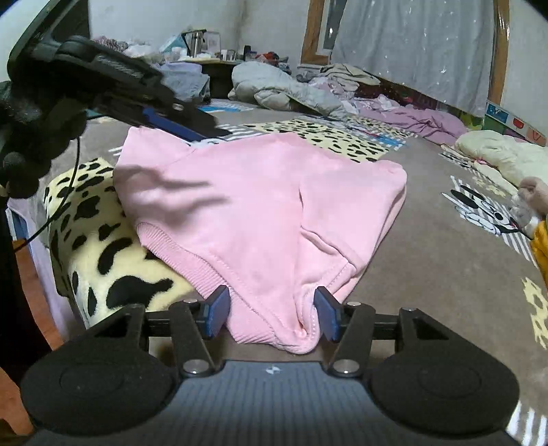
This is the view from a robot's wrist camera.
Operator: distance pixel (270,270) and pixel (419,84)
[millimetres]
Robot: 1801 millimeters.
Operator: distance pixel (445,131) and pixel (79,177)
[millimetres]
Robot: 1525 millimeters.
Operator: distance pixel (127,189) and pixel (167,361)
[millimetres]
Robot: 192 millimeters.
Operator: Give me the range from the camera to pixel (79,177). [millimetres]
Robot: 271 millimeters.
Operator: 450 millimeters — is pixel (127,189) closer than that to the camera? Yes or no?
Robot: Yes.
